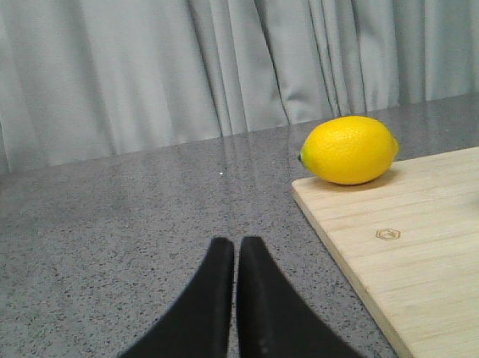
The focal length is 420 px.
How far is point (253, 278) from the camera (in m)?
0.090
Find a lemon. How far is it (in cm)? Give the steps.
Pixel: (348, 150)
Edge pixels: (302, 150), (398, 150)
Apparent size = 398 - 302 = 96 px
Physical size ≈ 8.8 cm
Distance = focal length * physical size / apparent size = 420 * 8.8 / 96 = 38.5 cm
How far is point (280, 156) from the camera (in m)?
0.589
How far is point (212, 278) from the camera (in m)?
0.088
